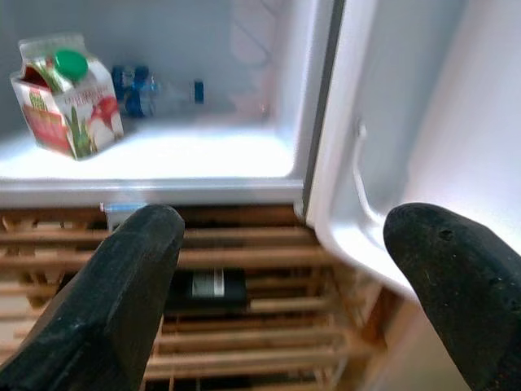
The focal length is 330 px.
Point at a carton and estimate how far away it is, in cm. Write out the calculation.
Pixel: (62, 85)
Endpoints: (50, 37), (80, 158)
Size in the image = √((80 − 50)² + (158 − 37)²) = 125 px
Real size ≈ 12.0 cm
Distance = focal length × real size ÷ size in the image = 330 × 12.0 ÷ 125 = 31.7 cm
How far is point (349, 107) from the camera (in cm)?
17.3
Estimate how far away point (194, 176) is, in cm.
34.2
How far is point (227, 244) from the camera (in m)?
0.328
